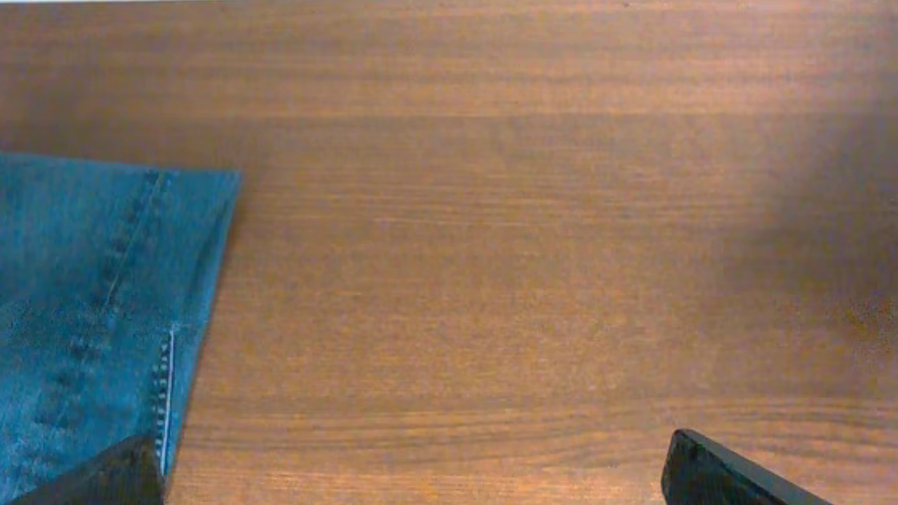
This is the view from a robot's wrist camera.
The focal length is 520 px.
(1) gripper has to go right for the jeans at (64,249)?
Solution: No.
(2) find the forward offset of the jeans from the fingertips along the tool axis
Solution: Close to 0.242 metres.
